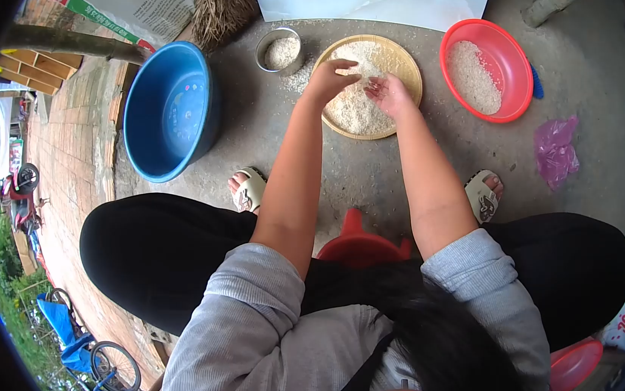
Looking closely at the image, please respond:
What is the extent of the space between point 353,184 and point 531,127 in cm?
55.3

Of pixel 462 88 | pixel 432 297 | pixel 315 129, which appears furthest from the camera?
pixel 462 88

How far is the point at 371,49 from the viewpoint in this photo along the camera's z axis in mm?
484

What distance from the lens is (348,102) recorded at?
0.528m

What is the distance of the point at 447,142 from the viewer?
490 mm

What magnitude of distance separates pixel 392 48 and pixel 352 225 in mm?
445

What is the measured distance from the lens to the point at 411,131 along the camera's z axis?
0.345 metres

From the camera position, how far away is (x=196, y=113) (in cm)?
65.0

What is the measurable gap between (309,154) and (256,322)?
238 millimetres

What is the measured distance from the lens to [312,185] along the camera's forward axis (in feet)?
1.107

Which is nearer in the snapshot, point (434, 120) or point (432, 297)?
point (432, 297)

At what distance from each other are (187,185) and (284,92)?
1.420 feet

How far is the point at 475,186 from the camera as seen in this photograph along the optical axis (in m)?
0.452

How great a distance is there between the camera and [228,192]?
0.661m

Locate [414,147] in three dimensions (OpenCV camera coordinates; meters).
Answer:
(0.154, -0.072, 0.324)

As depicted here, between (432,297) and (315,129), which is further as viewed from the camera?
(315,129)

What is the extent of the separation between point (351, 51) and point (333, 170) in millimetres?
306

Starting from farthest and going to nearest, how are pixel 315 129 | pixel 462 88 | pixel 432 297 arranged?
pixel 462 88 → pixel 315 129 → pixel 432 297

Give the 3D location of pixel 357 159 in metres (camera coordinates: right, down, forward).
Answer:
(0.111, -0.087, 0.560)

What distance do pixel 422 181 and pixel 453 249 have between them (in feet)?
0.374

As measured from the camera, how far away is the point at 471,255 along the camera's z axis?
0.186m

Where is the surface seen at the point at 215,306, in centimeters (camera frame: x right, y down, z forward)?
(-9.0, 10.1, 18.2)
